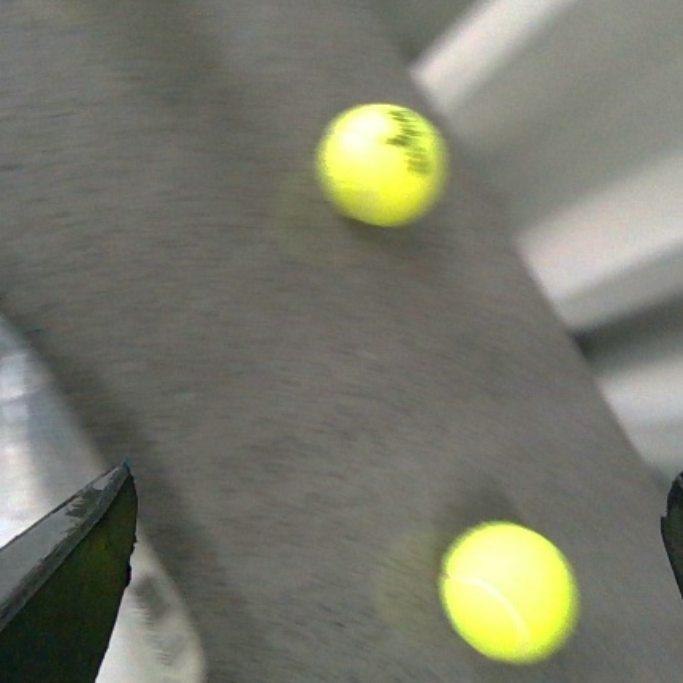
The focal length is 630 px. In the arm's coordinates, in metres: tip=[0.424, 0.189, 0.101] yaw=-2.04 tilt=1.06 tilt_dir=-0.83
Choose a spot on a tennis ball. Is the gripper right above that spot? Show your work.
Tennis ball: at (509, 590)
Spot straight below the gripper: (90, 572)
Offset right in the image ≈ 0.180 m
Offset up in the image ≈ -0.002 m
Image right, in the arm's axes = (cos(yaw), sin(yaw)) = (cos(-2.04), sin(-2.04)) = (-0.452, -0.892)
Image up, in the arm's axes = (-sin(yaw), cos(yaw)) = (0.892, -0.452)
Move = offset right × image right + offset up × image up = 0.180 × (-0.452, -0.892) + (-0.002) × (0.892, -0.452) = (-0.083, -0.160) m
New position = tip + move = (0.424, 0.189) + (-0.083, -0.160) = (0.341, 0.029) m
Length of the move = √((-0.083)² + (-0.160)²) = 0.180 m
Lined up (within 0.02 m)? 0.180 ≥ 0.02, so no
